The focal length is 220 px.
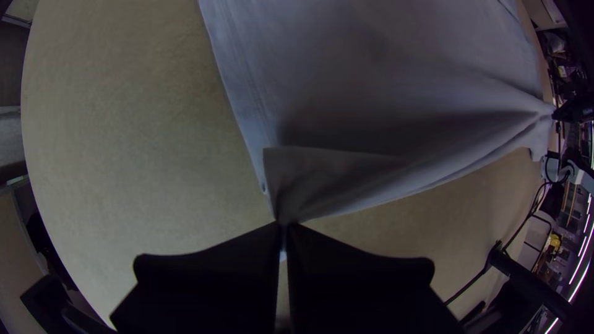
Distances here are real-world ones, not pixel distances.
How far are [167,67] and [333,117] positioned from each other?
12.0 centimetres

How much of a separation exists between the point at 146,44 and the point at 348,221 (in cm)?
20.5

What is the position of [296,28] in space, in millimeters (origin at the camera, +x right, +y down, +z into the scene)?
(9, -95, 121)

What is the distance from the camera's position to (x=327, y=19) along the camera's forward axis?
12.0 cm

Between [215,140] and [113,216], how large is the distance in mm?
118

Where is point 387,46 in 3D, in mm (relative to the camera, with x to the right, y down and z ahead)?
(78, -93, 127)

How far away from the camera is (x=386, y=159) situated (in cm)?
14.3

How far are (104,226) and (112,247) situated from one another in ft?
0.070

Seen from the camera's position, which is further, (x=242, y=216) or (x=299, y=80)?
(x=242, y=216)

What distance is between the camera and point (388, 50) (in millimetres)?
128

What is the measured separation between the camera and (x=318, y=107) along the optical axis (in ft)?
0.439

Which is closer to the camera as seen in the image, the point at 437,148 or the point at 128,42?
the point at 128,42

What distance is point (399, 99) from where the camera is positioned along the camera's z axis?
0.447ft

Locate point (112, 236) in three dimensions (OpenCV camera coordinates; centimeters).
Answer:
(-15.5, 6.1, 14.1)

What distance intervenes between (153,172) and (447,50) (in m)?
0.267

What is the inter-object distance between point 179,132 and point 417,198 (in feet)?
0.644

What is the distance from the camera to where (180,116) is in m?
0.132

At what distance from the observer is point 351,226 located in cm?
15.8

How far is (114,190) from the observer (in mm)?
135

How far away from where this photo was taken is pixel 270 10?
11.6cm
